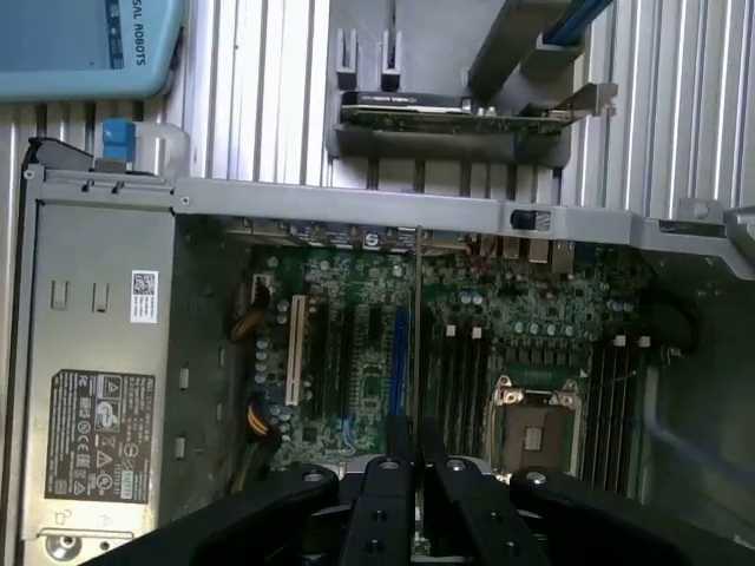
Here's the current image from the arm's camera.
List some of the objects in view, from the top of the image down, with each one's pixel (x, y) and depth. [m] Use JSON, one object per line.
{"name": "light blue tablet device", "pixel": [51, 50], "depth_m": 0.354}
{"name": "blue plastic connector", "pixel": [118, 135], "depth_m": 0.227}
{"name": "green expansion card", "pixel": [507, 337], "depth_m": 0.379}
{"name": "open metal computer case", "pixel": [608, 348], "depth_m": 0.377}
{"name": "blue plastic connector", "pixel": [396, 393], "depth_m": 0.370}

